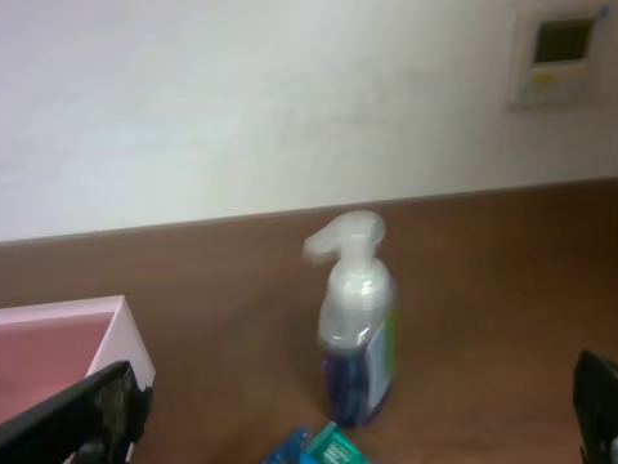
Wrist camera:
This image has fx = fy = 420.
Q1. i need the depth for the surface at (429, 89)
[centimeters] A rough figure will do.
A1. About 58 cm from the camera.

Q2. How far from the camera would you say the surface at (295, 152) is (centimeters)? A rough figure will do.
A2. The surface at (295, 152) sits about 62 cm away.

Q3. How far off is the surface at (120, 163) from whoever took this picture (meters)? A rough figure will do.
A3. Somewhere near 0.61 m.

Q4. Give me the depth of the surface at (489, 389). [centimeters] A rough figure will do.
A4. Around 35 cm.

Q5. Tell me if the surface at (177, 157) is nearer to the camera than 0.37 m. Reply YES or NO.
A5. NO

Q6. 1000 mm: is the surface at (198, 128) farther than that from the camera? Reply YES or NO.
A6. NO

